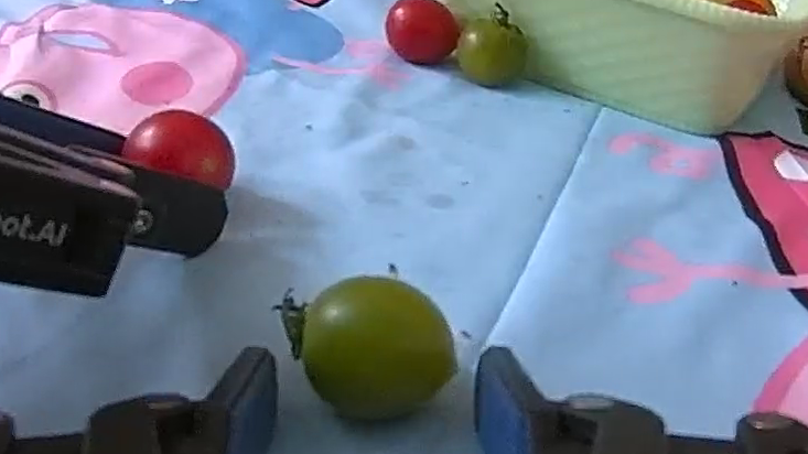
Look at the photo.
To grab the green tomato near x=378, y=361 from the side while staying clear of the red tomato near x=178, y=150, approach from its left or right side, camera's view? right
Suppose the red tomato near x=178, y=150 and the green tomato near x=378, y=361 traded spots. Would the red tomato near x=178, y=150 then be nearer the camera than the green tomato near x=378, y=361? yes
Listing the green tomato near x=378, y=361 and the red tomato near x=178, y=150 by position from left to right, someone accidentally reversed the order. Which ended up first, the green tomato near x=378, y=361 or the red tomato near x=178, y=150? the green tomato
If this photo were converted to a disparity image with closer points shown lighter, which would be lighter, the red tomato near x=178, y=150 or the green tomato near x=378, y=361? the green tomato
